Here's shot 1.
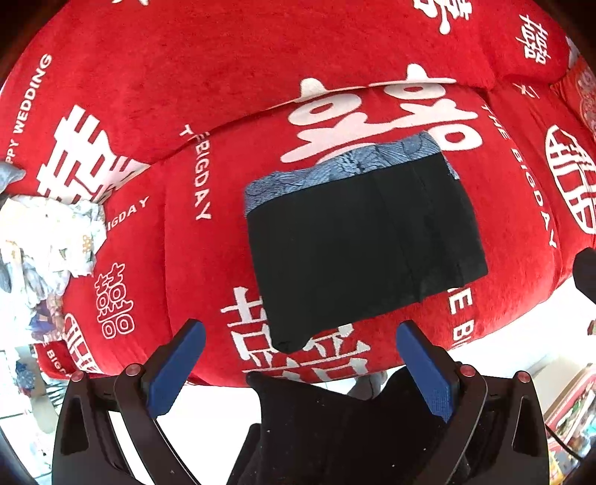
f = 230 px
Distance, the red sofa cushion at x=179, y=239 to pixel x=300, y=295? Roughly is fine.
31 cm.

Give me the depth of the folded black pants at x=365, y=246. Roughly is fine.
26 cm.

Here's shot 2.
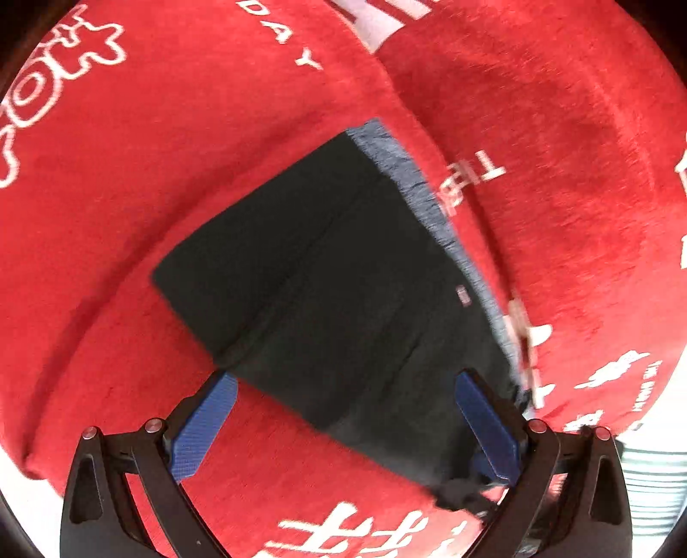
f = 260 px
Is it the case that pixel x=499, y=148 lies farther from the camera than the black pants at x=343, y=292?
Yes.

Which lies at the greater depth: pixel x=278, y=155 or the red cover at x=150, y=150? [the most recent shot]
Pixel x=278, y=155.

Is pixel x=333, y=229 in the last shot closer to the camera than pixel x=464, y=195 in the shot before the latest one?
Yes.

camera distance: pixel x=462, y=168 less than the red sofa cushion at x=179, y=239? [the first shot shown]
Yes.

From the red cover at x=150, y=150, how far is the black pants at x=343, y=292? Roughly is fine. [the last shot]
14 cm.

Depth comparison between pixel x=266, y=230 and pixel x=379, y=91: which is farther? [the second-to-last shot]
Pixel x=379, y=91.

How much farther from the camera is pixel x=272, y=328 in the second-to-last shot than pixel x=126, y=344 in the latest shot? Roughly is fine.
18 cm.

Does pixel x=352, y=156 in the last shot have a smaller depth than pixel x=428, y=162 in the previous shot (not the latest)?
Yes.

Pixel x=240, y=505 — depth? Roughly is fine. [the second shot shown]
11 cm.

